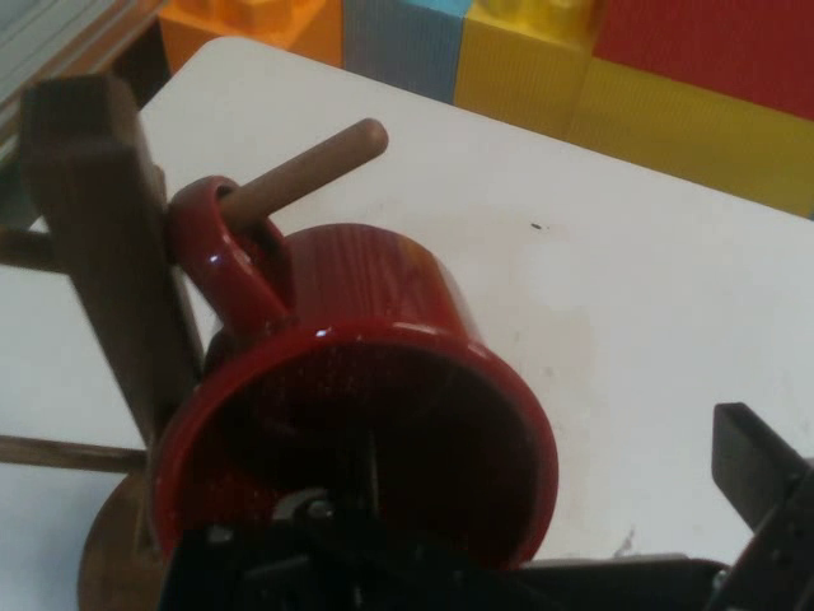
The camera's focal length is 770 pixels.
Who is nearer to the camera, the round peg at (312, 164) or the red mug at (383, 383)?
round peg

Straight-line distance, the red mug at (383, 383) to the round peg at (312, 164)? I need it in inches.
3.2

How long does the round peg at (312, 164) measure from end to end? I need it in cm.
4.5

